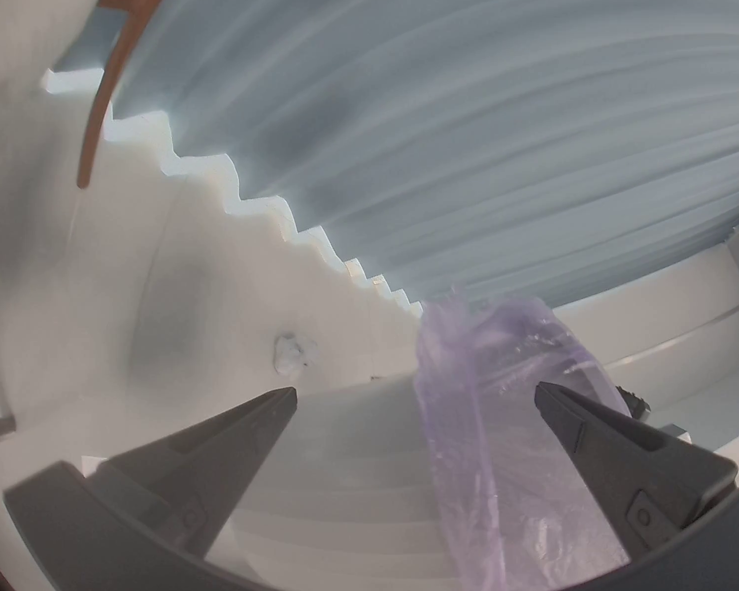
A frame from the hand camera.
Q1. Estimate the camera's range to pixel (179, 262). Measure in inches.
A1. 19.9

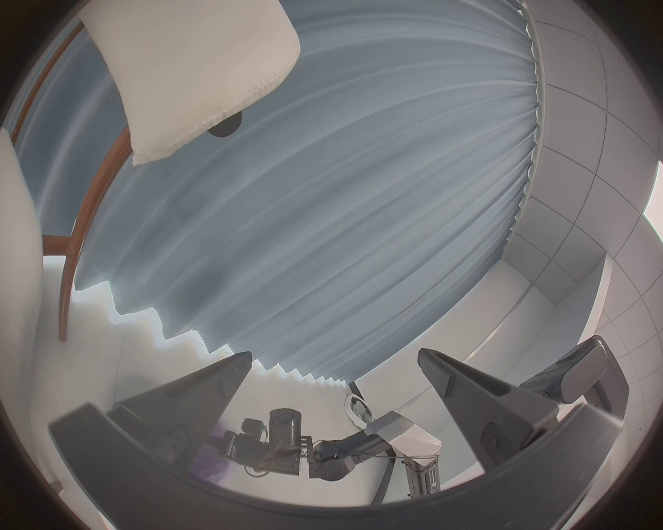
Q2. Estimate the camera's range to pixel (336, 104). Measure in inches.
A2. 13.0

